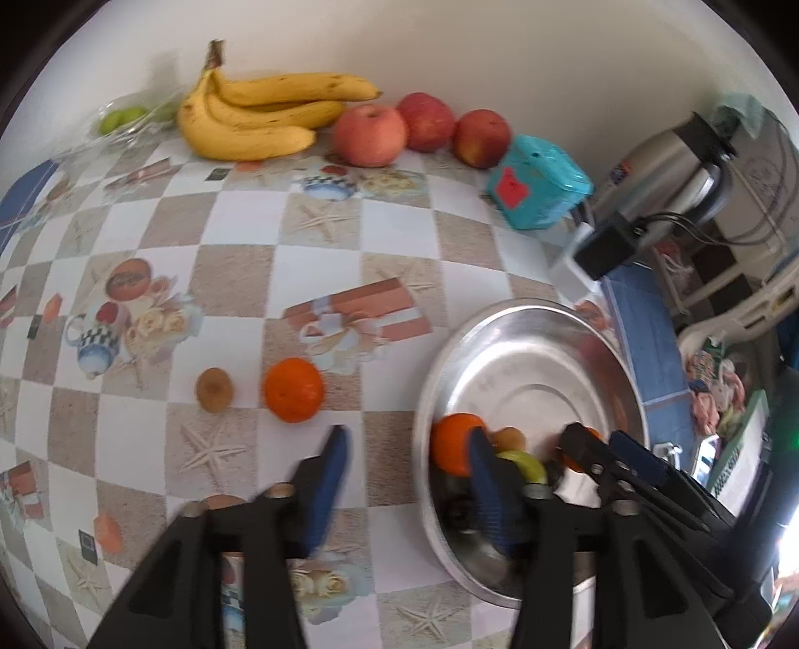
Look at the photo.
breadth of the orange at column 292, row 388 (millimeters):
35
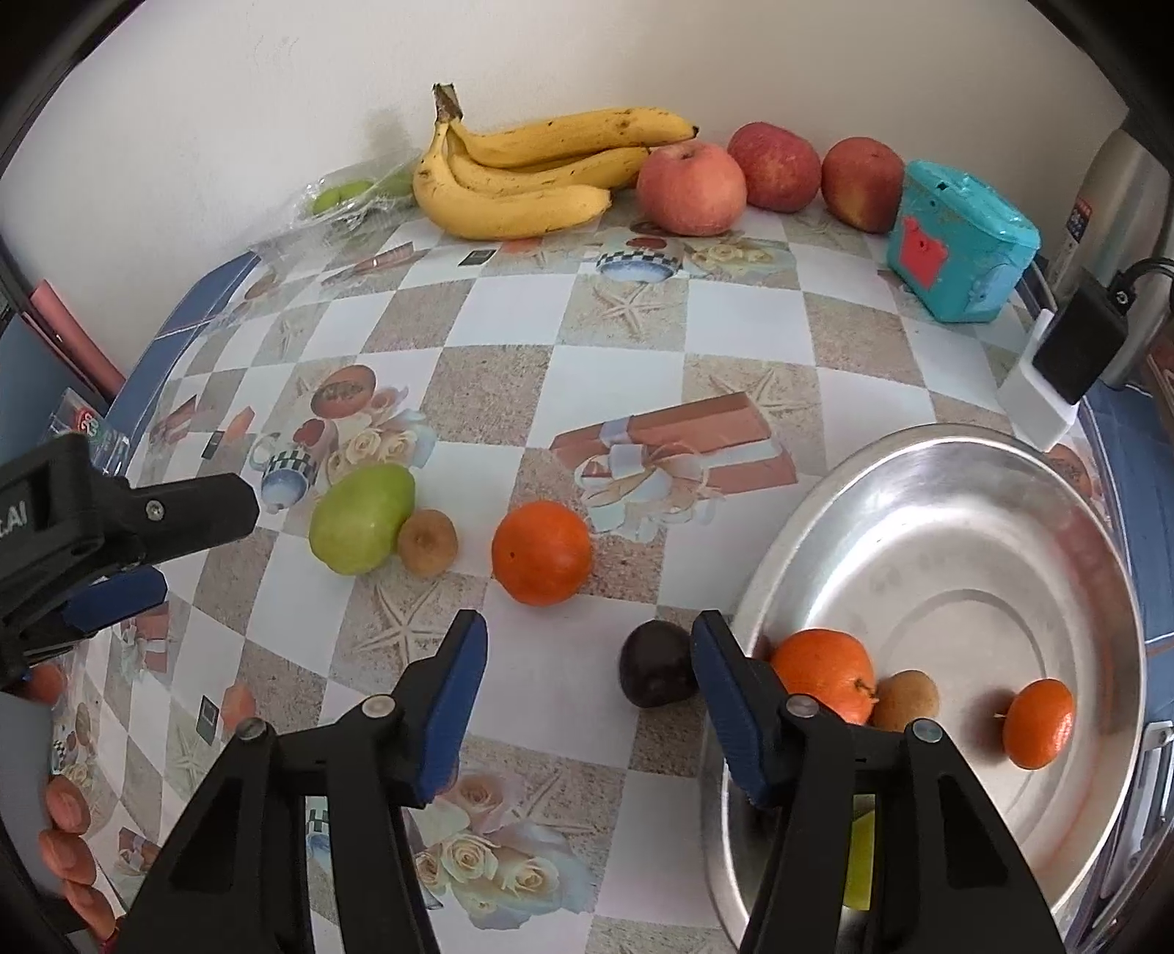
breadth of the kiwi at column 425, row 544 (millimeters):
25
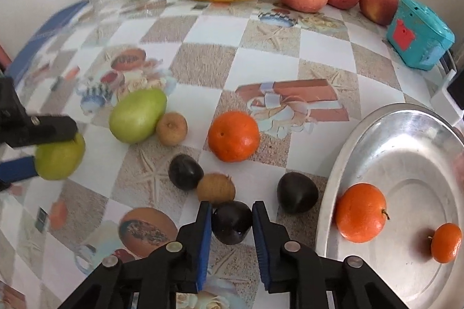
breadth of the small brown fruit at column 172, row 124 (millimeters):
24
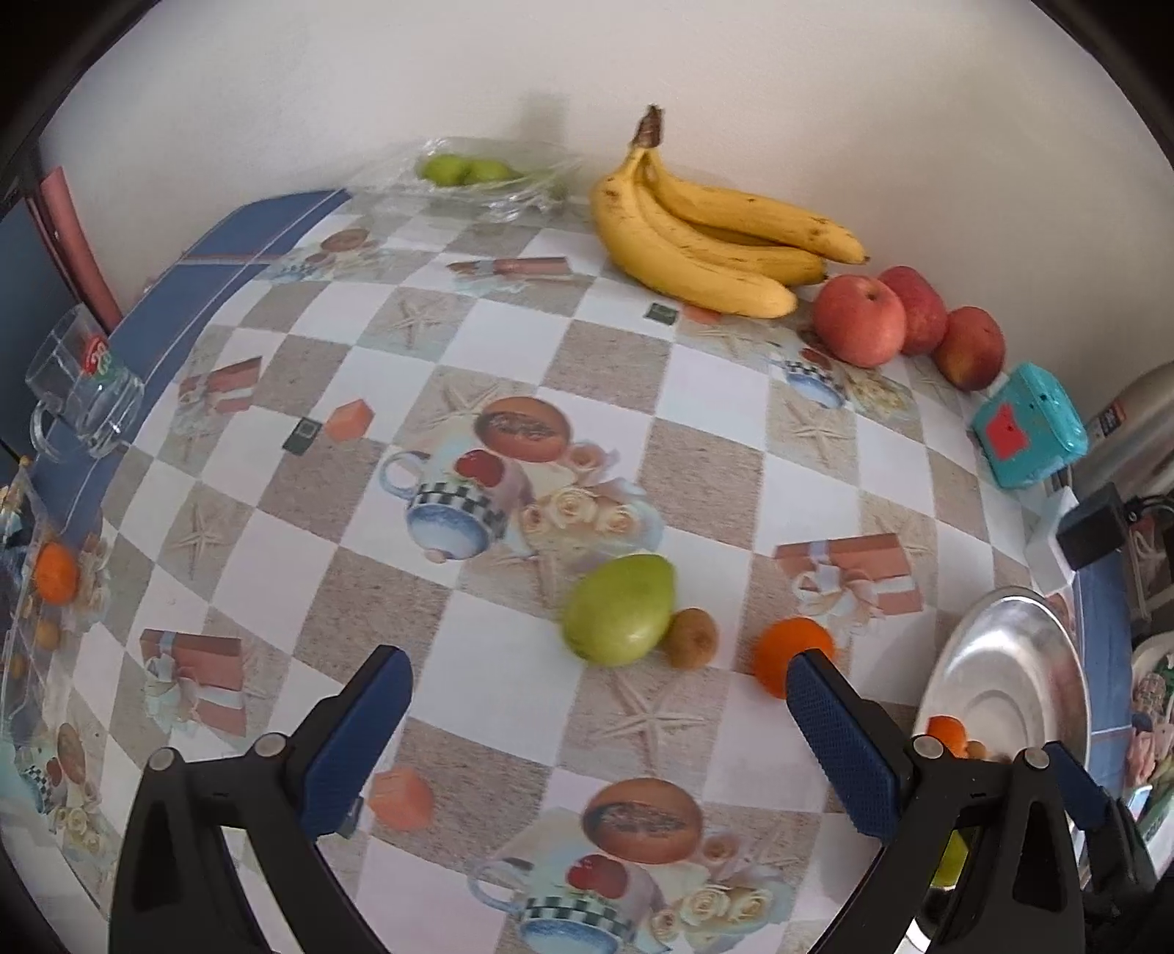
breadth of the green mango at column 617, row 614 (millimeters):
43
